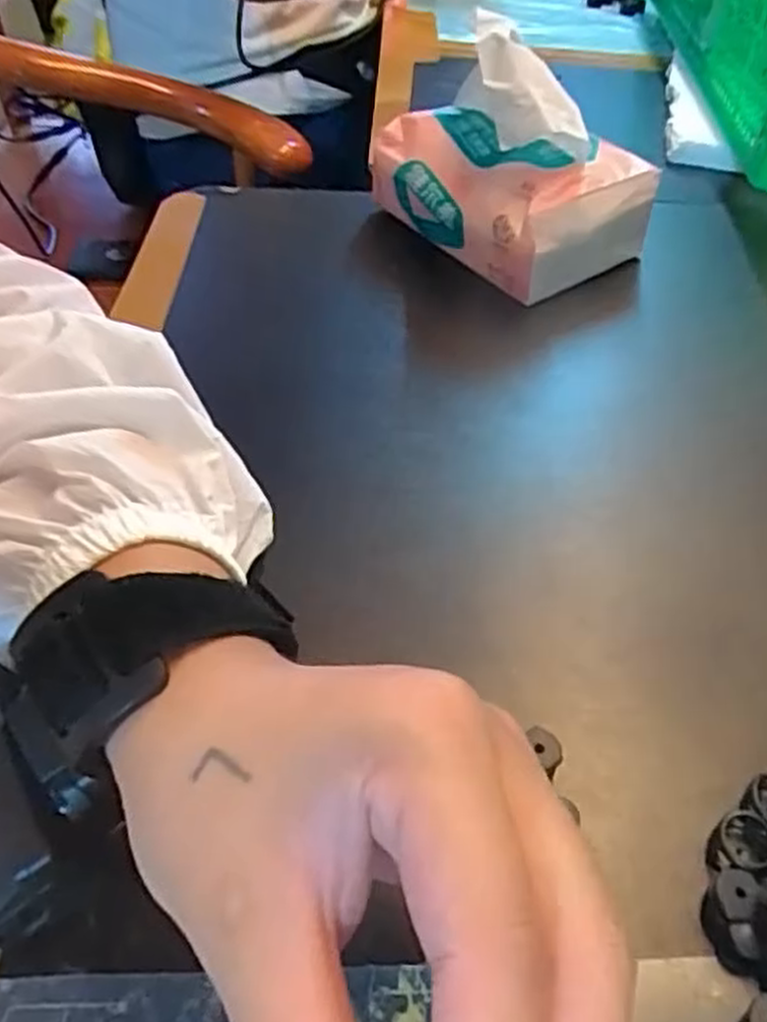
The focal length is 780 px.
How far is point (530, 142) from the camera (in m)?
0.378
